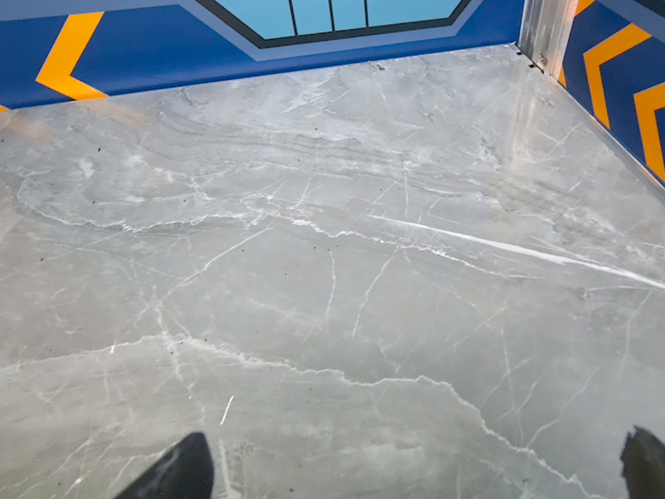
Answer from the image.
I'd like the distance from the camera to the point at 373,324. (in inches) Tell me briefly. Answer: In camera coordinates, the point at 373,324 has a depth of 8.6 inches.
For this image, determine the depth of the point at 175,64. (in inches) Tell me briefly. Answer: The distance between the lens and the point at 175,64 is 17.0 inches.
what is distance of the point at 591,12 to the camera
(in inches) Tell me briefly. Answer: The point at 591,12 is at a depth of 14.0 inches.
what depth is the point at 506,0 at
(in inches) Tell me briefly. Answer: The distance between the lens and the point at 506,0 is 16.1 inches.
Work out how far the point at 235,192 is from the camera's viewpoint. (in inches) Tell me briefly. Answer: The camera is separated from the point at 235,192 by 11.8 inches.
